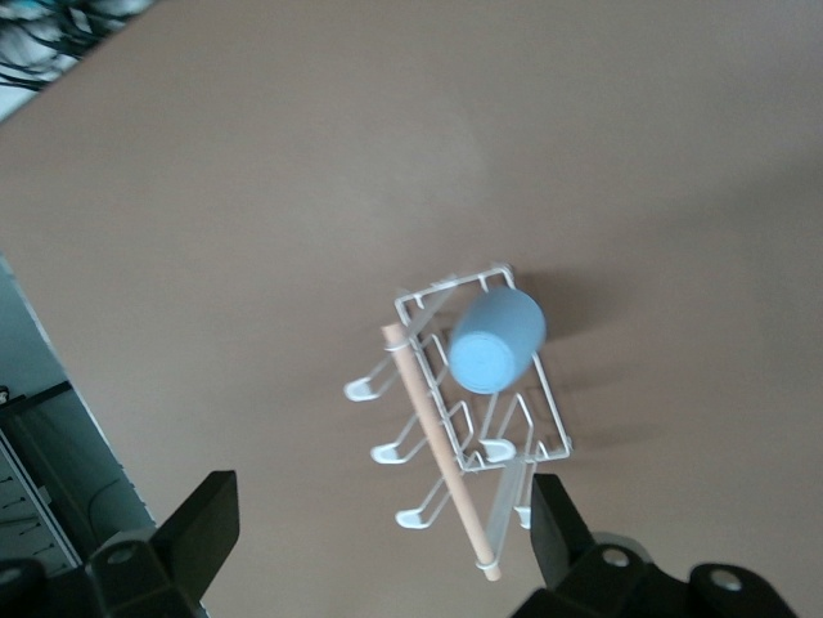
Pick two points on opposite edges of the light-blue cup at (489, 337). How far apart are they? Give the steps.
Physical span ~ 6.7 cm
Opposite edges: (461, 320), (530, 362)
Span in pixels = sqrt((530 - 461)**2 + (362 - 320)**2) = 81 px
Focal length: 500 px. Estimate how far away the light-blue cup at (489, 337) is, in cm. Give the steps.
Distance from the camera = focal length * physical span / span in pixels = 500 * 6.7 / 81 = 41.4 cm
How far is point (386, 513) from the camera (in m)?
0.699
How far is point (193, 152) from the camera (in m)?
0.607
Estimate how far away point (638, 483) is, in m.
0.561
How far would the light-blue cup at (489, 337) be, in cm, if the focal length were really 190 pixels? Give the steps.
Distance from the camera = focal length * physical span / span in pixels = 190 * 6.7 / 81 = 15.7 cm
